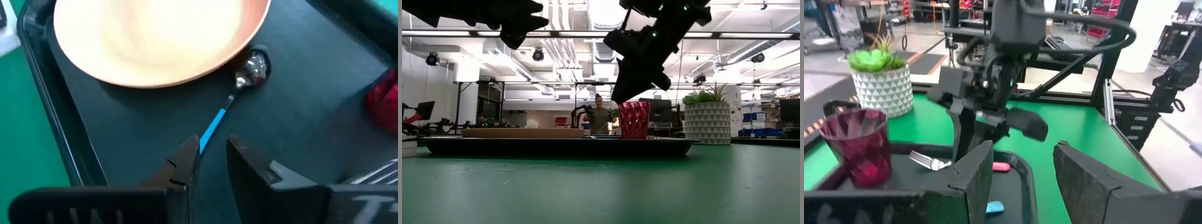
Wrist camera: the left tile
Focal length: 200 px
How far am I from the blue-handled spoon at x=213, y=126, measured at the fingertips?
0.084 m
